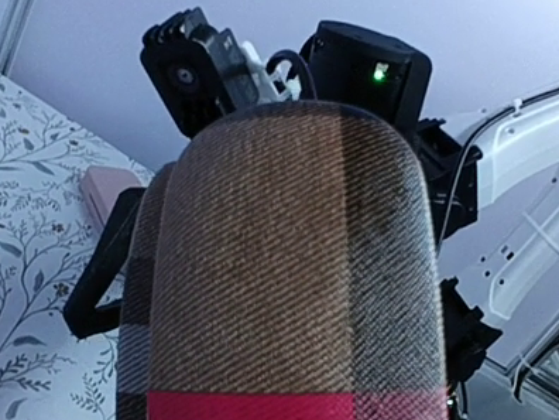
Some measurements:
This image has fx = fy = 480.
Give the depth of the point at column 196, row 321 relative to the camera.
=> approx. 0.077 m
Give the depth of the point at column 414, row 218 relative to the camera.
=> approx. 0.088 m
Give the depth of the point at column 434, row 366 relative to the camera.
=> approx. 0.082 m
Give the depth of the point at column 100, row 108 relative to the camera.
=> approx. 0.717 m
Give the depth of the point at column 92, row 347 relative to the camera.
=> approx. 0.367 m
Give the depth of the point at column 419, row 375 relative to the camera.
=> approx. 0.079 m
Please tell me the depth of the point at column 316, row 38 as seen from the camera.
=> approx. 0.263 m
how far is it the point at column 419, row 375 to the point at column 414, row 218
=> approx. 0.029 m
